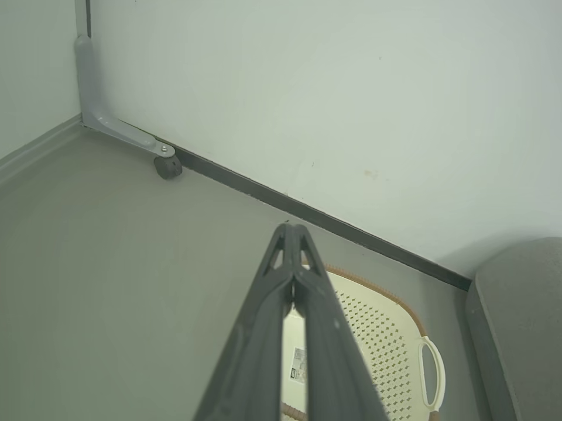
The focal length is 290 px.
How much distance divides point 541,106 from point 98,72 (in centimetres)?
89.0

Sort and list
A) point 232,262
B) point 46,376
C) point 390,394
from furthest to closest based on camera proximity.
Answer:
point 232,262
point 390,394
point 46,376

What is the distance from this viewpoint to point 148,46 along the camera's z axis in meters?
0.585

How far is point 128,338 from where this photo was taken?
434 mm

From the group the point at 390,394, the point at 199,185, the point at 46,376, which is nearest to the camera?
the point at 46,376

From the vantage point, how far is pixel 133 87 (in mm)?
651

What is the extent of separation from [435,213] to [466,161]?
0.145 metres

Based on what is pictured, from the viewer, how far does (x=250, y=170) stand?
718 millimetres

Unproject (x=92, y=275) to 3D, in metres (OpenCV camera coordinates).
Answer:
(-0.321, 0.111, 0.478)

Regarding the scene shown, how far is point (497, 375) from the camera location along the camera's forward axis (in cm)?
53.9

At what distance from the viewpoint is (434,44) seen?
1.512 ft

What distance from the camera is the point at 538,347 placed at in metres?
0.482

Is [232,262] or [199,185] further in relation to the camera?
[199,185]

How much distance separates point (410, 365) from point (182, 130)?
27.07 inches

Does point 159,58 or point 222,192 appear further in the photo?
point 222,192

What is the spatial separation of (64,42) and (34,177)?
0.265 meters

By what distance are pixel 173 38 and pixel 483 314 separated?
90.2cm

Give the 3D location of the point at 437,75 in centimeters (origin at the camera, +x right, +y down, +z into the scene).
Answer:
(27.3, -23.5, 48.7)

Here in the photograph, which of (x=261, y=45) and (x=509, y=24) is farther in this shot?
(x=261, y=45)

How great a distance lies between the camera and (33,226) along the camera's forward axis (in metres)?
0.497

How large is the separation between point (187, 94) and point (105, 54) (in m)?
0.193

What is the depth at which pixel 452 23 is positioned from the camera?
437 mm

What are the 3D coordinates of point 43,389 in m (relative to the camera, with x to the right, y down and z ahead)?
(-0.316, 0.238, 0.355)
